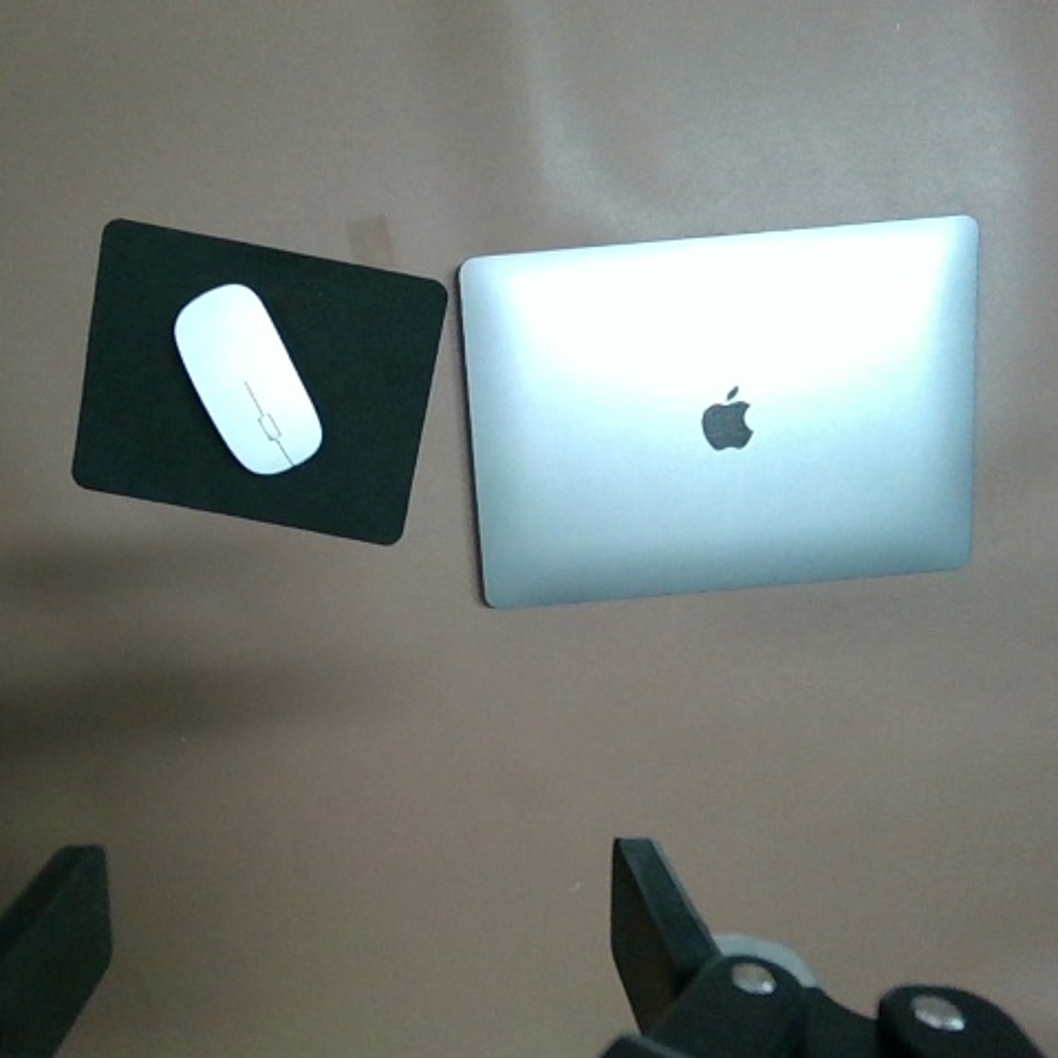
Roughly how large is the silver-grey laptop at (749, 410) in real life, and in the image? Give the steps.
True size: about 30.0 cm
Edge pixels: (472, 434), (973, 391)
Size in pixels = sqrt((973 - 472)^2 + (434 - 391)^2) = 503 px
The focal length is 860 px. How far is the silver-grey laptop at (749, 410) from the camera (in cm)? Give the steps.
Depth = focal length * true size / size in pixels = 860 * 30.0 / 503 = 51.3 cm
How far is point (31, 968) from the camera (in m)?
0.120
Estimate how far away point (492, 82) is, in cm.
48.2
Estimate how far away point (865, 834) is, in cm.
56.5
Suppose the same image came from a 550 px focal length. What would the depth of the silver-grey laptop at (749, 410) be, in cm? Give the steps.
Depth = focal length * true size / size in pixels = 550 * 30.0 / 503 = 32.8 cm
